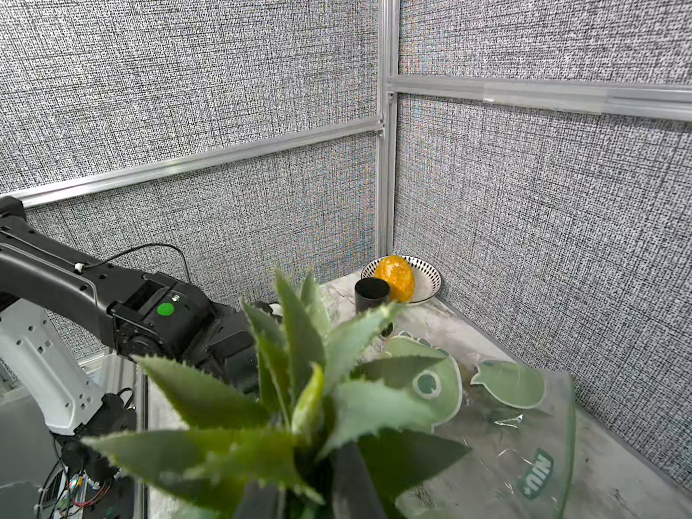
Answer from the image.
Of the two, the spot at <530, 14> and the spot at <241, 174>, which one is farther back?
spot at <241, 174>

Give the depth of the spot at <6, 272> relative to the camera. (in cm) Round it. Digits only.
30

I want to know how far the spot at <241, 174> is from the spot at <601, 419>. (in cm) Round it. Digits only.
85

quick q: the spot at <686, 347> under 30 cm from the cam?
no

